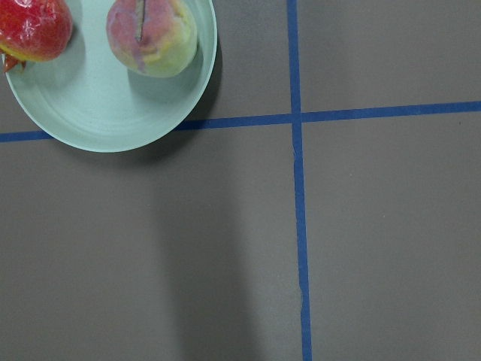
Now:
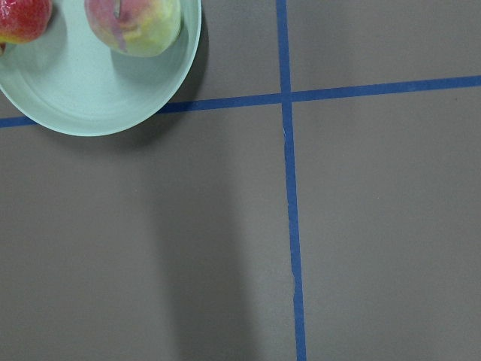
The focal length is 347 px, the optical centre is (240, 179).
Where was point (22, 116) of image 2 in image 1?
[39, 130]
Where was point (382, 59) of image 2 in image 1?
[389, 83]
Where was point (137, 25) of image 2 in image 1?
[157, 49]
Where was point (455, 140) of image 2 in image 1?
[458, 162]
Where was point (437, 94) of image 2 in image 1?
[441, 117]
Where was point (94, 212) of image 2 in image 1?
[106, 225]
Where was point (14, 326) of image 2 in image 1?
[24, 337]
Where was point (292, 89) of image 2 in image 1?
[302, 110]
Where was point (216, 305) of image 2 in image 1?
[225, 319]
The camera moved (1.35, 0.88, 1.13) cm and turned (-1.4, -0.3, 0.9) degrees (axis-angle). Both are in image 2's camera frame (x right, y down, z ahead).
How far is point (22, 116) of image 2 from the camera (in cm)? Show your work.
In image 1: (39, 130)
Lens distortion: small
Without the rotation = (39, 130) rotated by (1.4, 0.3, -0.9) degrees = (40, 125)
Parallax in x = 40 − 22 = 18 px
Pixels from centre = 40 − 240 = -200 px
Depth = (focal length × move right − pixels from centre × move ahead) ÷ parallax = (347 × 1.35 − (-200) × 1.13) ÷ 18 = (468.45 − (-226)) ÷ 18 = 694.45 ÷ 18 = 38.6 cm
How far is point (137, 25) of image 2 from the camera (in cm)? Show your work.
In image 1: (157, 49)
Lens distortion: small
Without the rotation = (157, 49) rotated by (1.4, 0.3, -0.9) degrees = (156, 41)
Parallax in x = 156 − 137 = 19 px
Pixels from centre = 156 − 240 = -84 px
Depth = (focal length × move right − pixels from centre × move ahead) ÷ parallax = (347 × 1.35 − (-84) × 1.13) ÷ 19 = (468.45 − (-94.92)) ÷ 19 = 563.37 ÷ 19 = 29.7 cm
